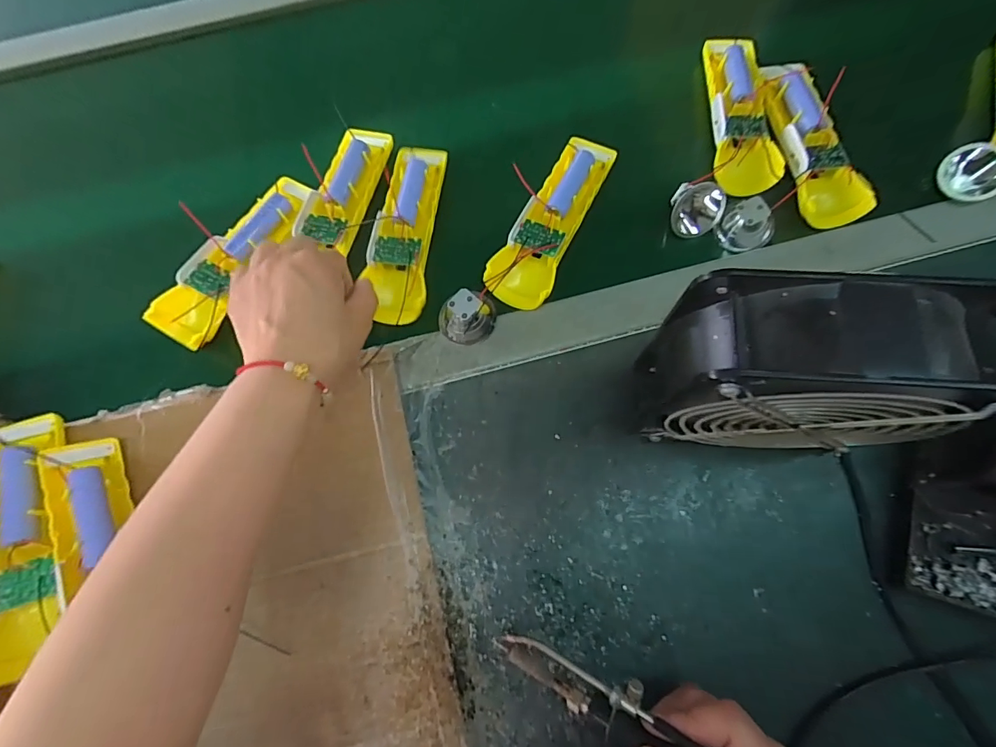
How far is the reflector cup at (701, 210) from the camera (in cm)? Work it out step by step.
Endpoints: (671, 208), (725, 208)
Actual size ~ 4.4 cm
Apparent size = 725 - 671 = 54 px
Focal length ~ 480 px
Depth = focal length * actual size / apparent size = 480 * 4.4 / 54 = 39.1 cm
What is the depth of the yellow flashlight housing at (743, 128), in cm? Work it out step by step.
Endpoints: (736, 39), (752, 196)
Actual size ~ 13.1 cm
Apparent size = sqrt((752 - 736)**2 + (196 - 39)**2) = 158 px
Depth = focal length * actual size / apparent size = 480 * 13.1 / 158 = 39.8 cm
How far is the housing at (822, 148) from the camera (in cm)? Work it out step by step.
Endpoints: (764, 67), (850, 223)
Actual size ~ 14.3 cm
Apparent size = sqrt((850 - 764)**2 + (223 - 67)**2) = 178 px
Depth = focal length * actual size / apparent size = 480 * 14.3 / 178 = 38.6 cm
